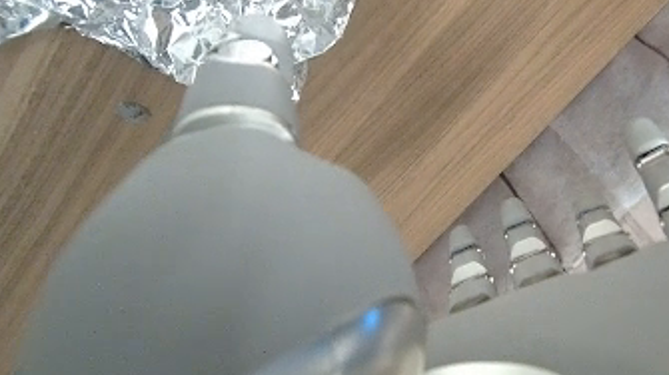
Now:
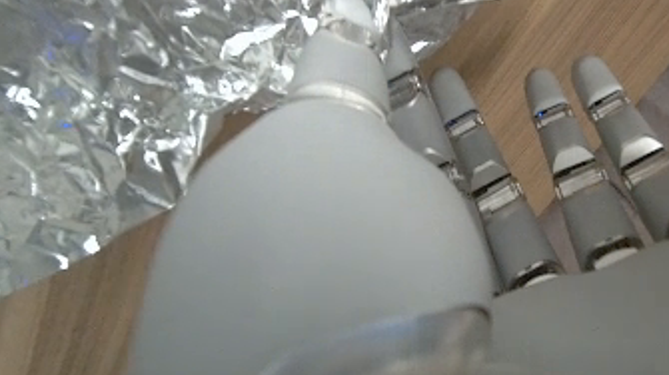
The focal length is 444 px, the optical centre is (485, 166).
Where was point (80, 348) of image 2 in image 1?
[27, 197]
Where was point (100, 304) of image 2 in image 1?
[55, 157]
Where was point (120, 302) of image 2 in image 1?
[71, 162]
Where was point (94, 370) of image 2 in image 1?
[31, 226]
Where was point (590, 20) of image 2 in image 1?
[491, 38]
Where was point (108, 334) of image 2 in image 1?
[53, 191]
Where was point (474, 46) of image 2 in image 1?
[390, 28]
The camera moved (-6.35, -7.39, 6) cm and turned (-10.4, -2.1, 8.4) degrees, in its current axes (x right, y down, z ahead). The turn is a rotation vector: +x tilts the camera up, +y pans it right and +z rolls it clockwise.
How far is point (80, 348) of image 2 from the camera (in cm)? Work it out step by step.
In image 1: (27, 197)
Lens distortion: small, but non-square pixels can throw off triangulation
Depth ≈ 21.5 cm
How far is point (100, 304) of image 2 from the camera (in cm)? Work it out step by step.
In image 1: (55, 157)
Lens distortion: small, but non-square pixels can throw off triangulation
Depth ≈ 20.3 cm
